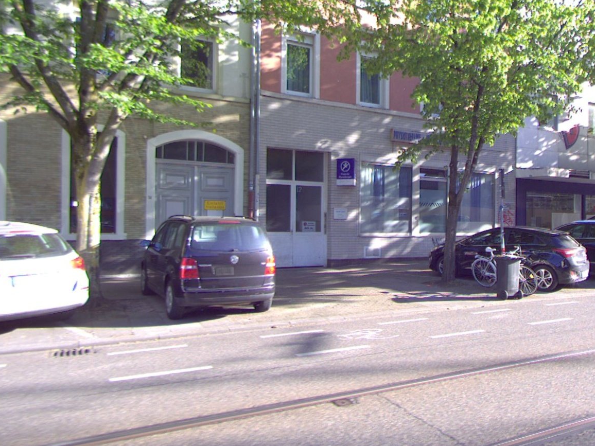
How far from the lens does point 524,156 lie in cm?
1944

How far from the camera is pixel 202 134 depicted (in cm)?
1458

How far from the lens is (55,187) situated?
13310 millimetres

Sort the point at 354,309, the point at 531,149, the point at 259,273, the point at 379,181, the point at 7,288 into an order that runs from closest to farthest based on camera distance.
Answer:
the point at 7,288, the point at 259,273, the point at 354,309, the point at 379,181, the point at 531,149

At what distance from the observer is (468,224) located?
18.5m

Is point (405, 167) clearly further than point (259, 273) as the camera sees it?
Yes

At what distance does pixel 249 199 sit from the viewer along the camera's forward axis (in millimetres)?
14983

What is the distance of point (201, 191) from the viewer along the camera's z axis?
14.8 m

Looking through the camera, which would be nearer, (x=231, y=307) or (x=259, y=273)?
(x=259, y=273)

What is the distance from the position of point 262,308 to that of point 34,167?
7.39 metres

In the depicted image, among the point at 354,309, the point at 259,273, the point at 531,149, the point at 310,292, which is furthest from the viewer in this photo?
the point at 531,149

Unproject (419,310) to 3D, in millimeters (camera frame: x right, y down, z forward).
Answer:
(2272, 1573, 9249)

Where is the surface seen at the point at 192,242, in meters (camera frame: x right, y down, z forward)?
(-1.61, 0.29, 8.29)

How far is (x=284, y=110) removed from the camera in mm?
15496

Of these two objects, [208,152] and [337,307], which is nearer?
[337,307]

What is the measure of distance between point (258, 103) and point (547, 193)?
14.4 meters

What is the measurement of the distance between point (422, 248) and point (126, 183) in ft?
31.7

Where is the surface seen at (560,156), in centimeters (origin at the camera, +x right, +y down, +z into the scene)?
(1114, -271, 2023)

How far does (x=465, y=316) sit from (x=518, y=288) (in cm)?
270

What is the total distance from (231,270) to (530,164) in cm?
1422

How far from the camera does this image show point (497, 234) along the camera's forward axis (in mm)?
11083

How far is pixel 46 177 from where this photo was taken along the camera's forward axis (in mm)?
13228

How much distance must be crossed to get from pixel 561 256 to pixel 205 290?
8199mm
